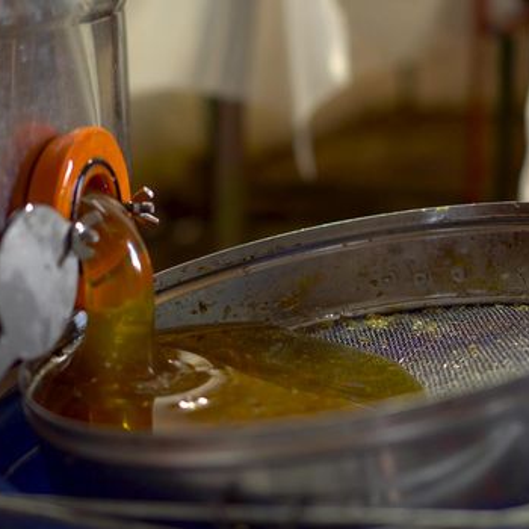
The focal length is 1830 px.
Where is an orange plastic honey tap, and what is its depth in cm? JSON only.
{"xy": [83, 177], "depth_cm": 69.6}
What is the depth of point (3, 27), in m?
0.66
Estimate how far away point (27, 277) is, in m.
0.64
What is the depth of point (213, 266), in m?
0.77
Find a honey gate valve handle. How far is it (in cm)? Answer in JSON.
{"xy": [15, 327], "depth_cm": 64.1}
